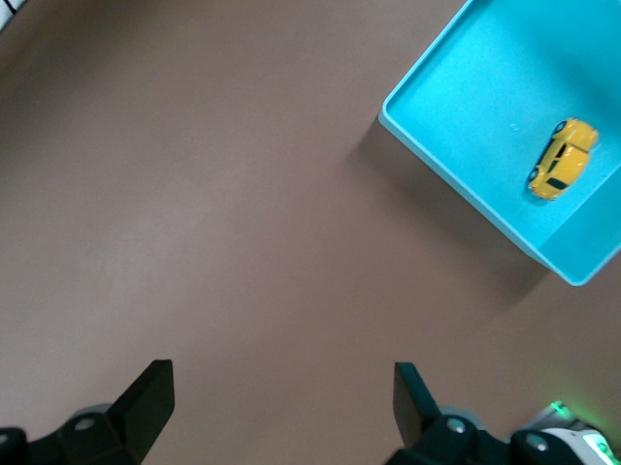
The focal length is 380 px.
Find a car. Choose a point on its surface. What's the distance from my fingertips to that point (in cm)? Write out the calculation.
Where the fingertips would meet: at (288, 370), depth ~ 16.4 cm
Car: at (562, 159), depth ~ 47.7 cm
Ahead = object depth - fingertip depth = 47.7 - 16.4 = 31.3 cm
Right of the fingertips ~ 33.0 cm
Down from the fingertips ~ -15.6 cm
Total distance = sqrt(ahead**2 + right**2 + down**2) = sqrt(31.3**2 + 33.0**2 + (-15.6)**2) = 48.1 cm
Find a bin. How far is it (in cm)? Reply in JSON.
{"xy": [455, 145], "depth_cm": 50.8}
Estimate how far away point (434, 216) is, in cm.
52.7
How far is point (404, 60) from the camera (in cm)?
48.4
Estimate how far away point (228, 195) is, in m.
0.52
